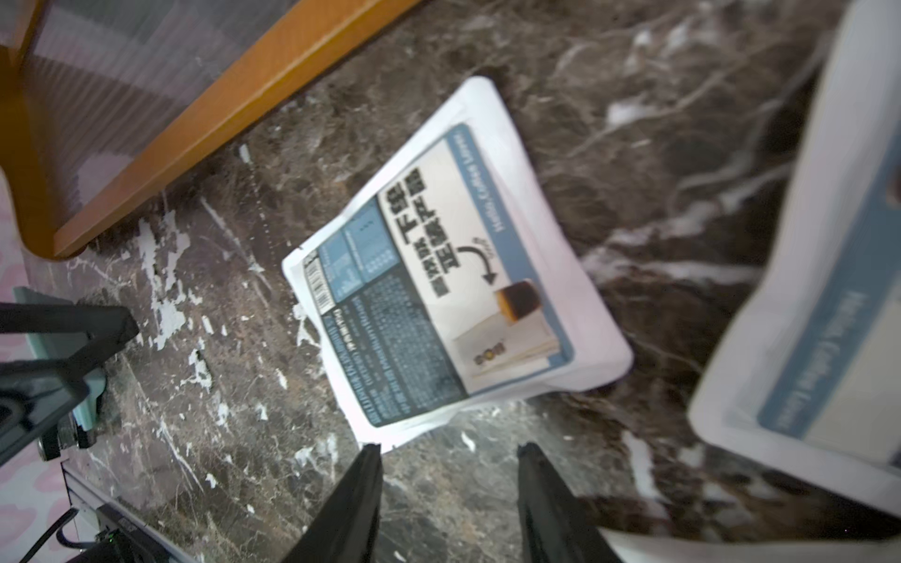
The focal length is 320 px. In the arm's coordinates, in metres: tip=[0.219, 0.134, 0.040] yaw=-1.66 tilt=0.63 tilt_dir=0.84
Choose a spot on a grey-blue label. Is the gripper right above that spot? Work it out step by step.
Grey-blue label: pixel (805, 384)
Where the gripper would land: (490, 414)
Gap right in the picture ~ 0.082 m
Gap up in the picture ~ 0.031 m
Picture right, in the arm's axes = (cos(yaw), sin(yaw)) = (cos(-1.66), sin(-1.66)) = (-0.089, -0.996)
Picture up, in the arm's axes = (-sin(yaw), cos(yaw)) = (0.996, -0.089)
Move = gap right * picture right + gap up * picture up = 0.082 * (-0.089, -0.996) + 0.031 * (0.996, -0.089) = (0.024, -0.084) m
New position = tip + move = (0.219, 0.134) + (0.024, -0.084) = (0.243, 0.050) m
Length of the move = sqrt(0.024**2 + (-0.084)**2) = 0.087 m
Lined up (within 0.02 m)? 0.087 >= 0.02, so no
